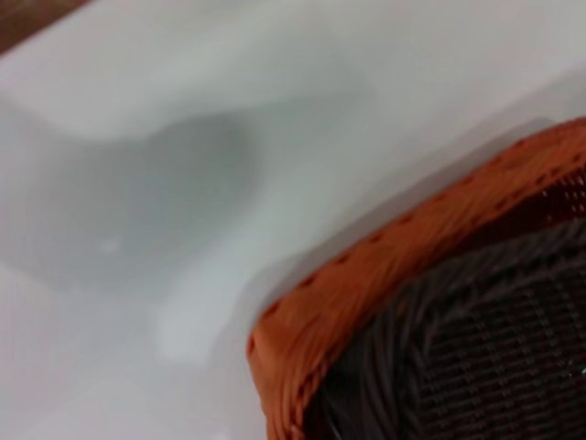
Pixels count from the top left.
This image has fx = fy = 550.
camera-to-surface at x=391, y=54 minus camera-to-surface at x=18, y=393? 5 cm
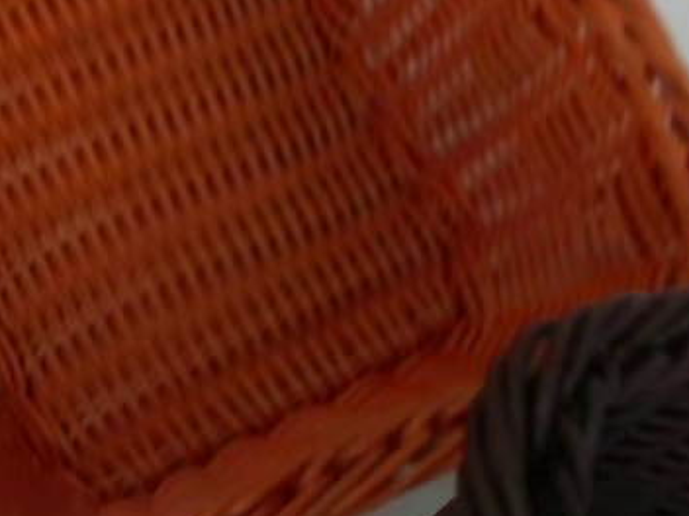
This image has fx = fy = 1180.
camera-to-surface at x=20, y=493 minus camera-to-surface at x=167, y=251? -5 cm
